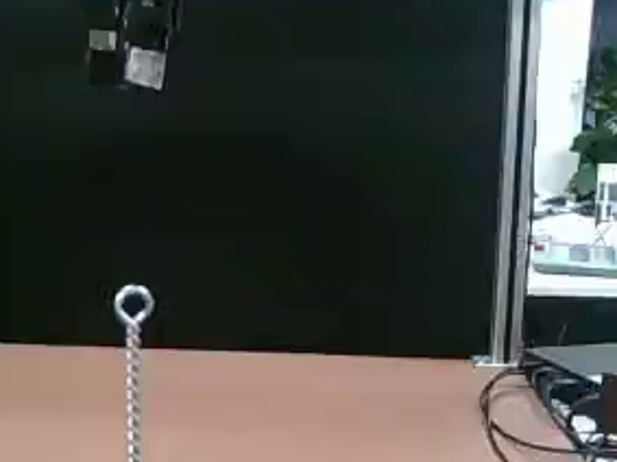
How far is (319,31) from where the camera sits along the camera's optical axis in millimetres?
1348

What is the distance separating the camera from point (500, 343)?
4.628 feet

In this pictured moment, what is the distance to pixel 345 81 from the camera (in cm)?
135.8

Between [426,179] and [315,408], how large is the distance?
0.425 meters

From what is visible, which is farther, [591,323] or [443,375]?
[591,323]

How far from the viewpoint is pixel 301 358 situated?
4.593 ft

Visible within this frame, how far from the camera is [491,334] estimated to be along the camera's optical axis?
4.623 feet

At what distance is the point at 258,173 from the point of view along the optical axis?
1.383m

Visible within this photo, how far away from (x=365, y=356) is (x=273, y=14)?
571 mm

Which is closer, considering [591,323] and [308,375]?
[308,375]

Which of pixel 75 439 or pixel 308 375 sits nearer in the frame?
pixel 75 439

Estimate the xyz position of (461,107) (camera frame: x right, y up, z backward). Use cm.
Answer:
(22.9, 18.7, -135.9)

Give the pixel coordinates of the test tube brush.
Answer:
(129, 419)

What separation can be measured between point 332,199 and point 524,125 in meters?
0.310

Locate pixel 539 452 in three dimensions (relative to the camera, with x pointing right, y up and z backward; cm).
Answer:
(27.4, -26.8, -104.5)

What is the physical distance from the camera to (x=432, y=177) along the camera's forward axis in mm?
1376

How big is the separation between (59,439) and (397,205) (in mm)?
654

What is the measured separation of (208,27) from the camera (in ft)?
4.437
